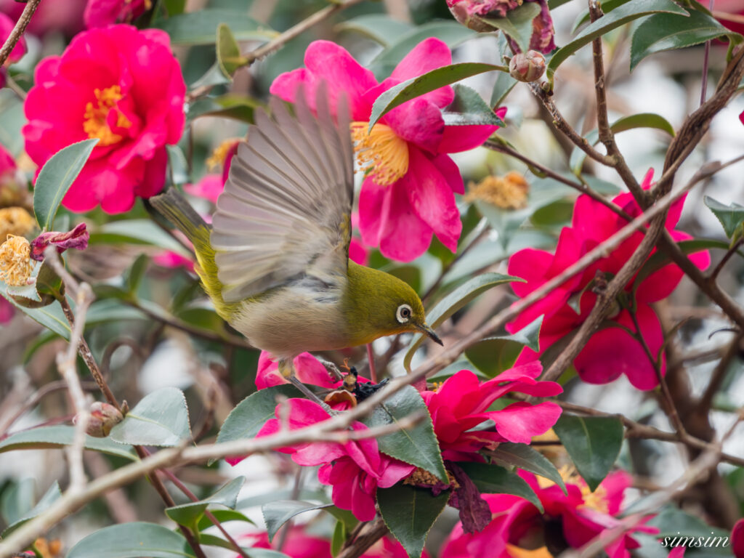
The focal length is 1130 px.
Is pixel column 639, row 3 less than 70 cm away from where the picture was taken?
yes
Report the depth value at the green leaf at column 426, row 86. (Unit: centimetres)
35.2 cm or so.
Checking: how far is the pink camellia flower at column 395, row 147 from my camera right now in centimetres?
Close to 39.5 cm.
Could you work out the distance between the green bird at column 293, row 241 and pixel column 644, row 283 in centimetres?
12.6 cm
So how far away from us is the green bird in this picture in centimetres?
40.1 cm.
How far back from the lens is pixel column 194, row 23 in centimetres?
About 50.0 cm from the camera.
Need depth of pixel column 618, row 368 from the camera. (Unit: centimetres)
Approximately 40.1 cm.
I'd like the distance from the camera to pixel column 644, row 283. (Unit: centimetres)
Pixel column 644, row 283 sits about 40.3 cm away.
